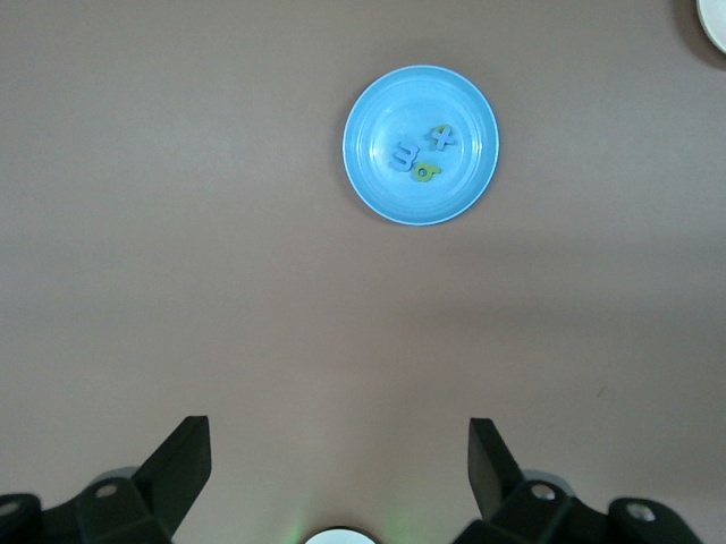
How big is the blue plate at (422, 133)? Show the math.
Physical size ≈ 19.9 cm
Edge pixels: (364, 201), (476, 88)
Apparent size = sqrt((476 - 364)^2 + (201 - 88)^2) = 159 px
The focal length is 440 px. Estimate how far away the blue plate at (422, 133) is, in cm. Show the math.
Depth = focal length * physical size / apparent size = 440 * 19.9 / 159 = 55.1 cm
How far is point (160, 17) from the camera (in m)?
0.56
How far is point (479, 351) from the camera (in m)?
0.64
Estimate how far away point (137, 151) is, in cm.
59.8
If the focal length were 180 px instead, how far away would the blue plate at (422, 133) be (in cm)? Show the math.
Depth = focal length * physical size / apparent size = 180 * 19.9 / 159 = 22.5 cm
